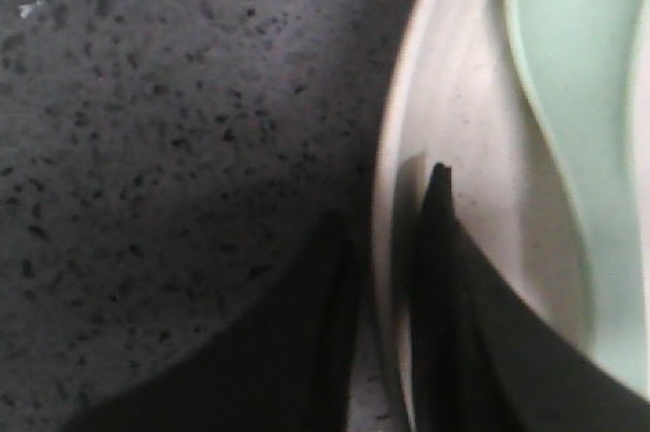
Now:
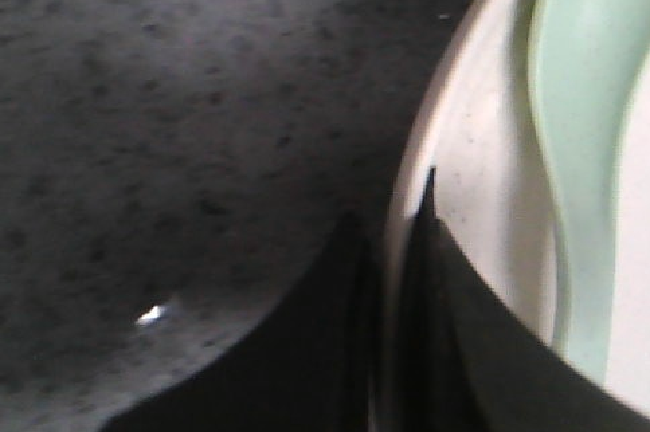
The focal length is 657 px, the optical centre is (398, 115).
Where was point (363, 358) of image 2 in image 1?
on the gripper
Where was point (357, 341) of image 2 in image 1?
on the gripper
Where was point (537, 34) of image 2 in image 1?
moved
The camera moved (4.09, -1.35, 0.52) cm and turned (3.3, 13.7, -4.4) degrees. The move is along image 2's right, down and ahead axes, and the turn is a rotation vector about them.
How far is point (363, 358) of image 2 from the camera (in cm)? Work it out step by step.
In image 1: it moves with the camera, so can't triangulate
Depth by eye ~ 9.8 cm
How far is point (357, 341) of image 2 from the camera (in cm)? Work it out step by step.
In image 1: it moves with the camera, so can't triangulate
Depth by eye ~ 9.5 cm
